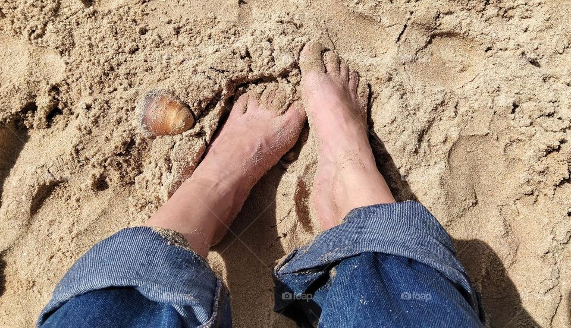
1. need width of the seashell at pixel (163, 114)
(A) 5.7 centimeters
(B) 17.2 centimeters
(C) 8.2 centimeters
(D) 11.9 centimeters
A
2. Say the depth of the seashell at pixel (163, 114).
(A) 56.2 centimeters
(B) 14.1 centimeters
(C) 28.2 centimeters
A
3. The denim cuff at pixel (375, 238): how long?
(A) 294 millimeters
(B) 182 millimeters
B
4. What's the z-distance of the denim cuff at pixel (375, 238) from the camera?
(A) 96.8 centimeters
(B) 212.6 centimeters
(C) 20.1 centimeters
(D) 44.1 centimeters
D
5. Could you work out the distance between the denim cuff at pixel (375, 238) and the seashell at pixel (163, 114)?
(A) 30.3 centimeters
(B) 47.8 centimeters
A
